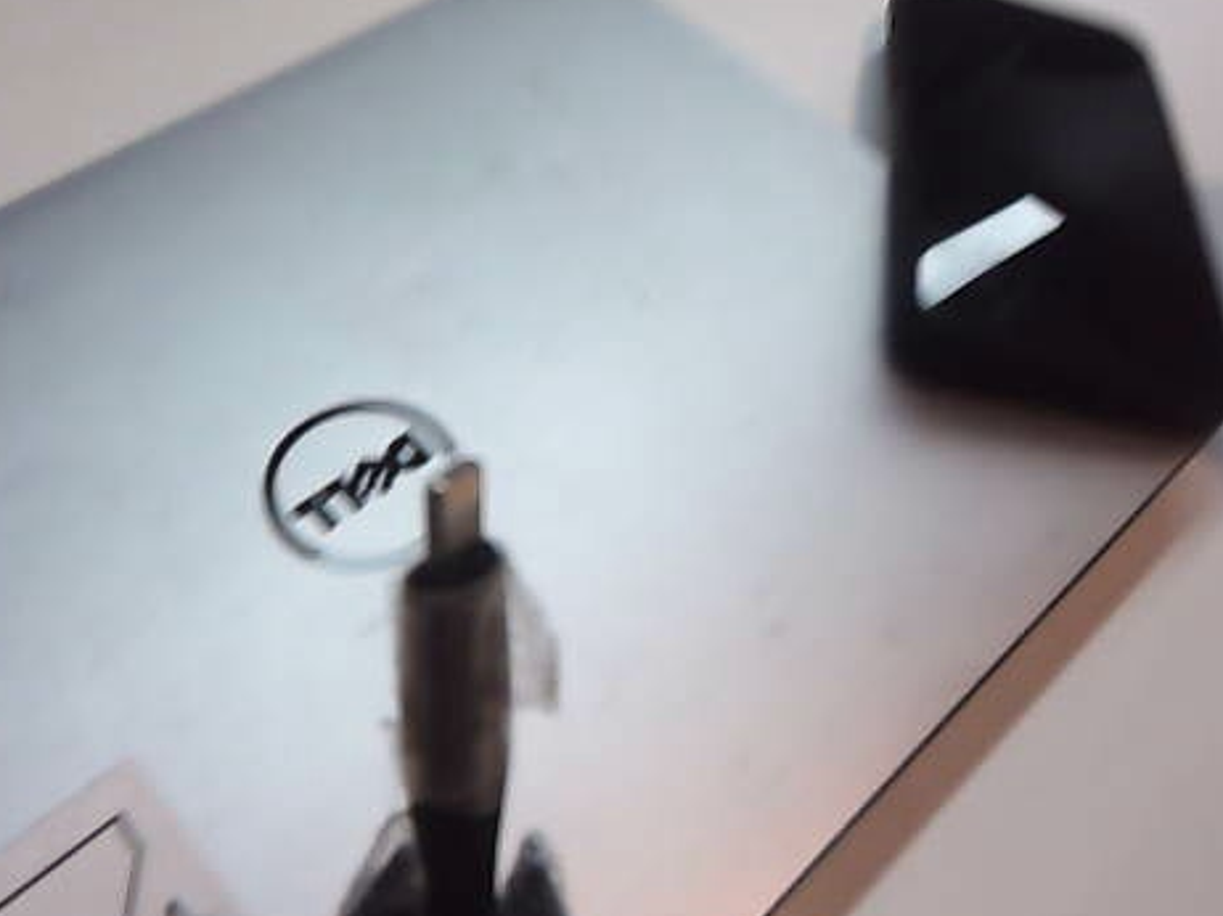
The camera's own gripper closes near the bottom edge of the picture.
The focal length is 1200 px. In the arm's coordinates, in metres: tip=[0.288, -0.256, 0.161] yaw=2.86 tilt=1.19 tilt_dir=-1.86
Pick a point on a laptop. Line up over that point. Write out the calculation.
Laptop: at (112, 538)
Spot straight below the gripper: below the picture
Offset right in the picture ≈ -0.081 m
Offset up in the picture ≈ 0.096 m
Picture right, in the arm's axes = (cos(yaw), sin(yaw)) = (cos(2.86), sin(2.86)) = (-0.961, 0.278)
Picture up, in the arm's axes = (-sin(yaw), cos(yaw)) = (-0.278, -0.961)
Move = offset right · picture right + offset up · picture up = -0.081 · (-0.961, 0.278) + 0.096 · (-0.278, -0.961) = (0.051, -0.115) m
Target = tip + move = (0.288, -0.256) + (0.051, -0.115) = (0.339, -0.371) m
Distance to move = √(0.051² + (-0.115)²) = 0.126 m
Lined up already (within 0.02 m)? 0.126 ≥ 0.02, so no
